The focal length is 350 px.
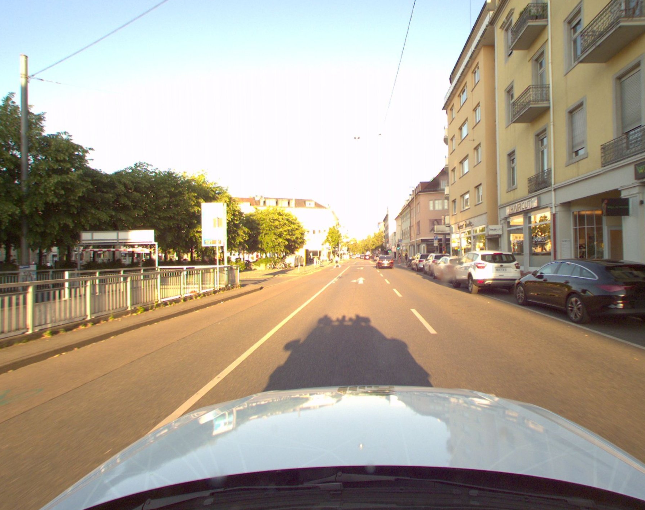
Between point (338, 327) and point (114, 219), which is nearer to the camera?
point (338, 327)

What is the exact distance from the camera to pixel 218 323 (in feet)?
28.2

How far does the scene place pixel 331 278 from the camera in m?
23.9

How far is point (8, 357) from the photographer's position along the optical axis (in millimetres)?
6057

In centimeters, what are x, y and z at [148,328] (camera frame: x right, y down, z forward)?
(-381, 163, 834)

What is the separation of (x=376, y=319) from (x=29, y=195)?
707 inches

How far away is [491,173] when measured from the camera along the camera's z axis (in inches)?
963

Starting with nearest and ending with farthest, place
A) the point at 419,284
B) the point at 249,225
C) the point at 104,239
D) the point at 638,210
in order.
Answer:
the point at 638,210 < the point at 419,284 < the point at 104,239 < the point at 249,225

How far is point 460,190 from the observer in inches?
1246

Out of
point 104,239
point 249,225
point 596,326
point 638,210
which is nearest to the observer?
point 596,326

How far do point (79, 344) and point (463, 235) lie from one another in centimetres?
3044

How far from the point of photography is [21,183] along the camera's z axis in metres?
20.4

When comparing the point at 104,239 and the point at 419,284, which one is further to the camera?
the point at 104,239

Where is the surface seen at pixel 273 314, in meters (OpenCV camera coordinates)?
(-1.20, 1.55, 9.39)

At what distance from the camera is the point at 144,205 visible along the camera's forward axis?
75.3 feet

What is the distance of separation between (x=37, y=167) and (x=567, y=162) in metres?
24.3

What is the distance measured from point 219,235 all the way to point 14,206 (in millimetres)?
8612

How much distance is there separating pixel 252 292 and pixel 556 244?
47.3 ft

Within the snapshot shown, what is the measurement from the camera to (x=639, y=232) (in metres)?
10.5

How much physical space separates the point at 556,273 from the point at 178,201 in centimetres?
2395

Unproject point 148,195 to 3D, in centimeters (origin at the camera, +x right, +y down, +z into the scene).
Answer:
(-1099, -375, 2388)

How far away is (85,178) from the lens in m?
20.0

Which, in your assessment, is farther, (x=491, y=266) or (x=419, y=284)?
(x=419, y=284)
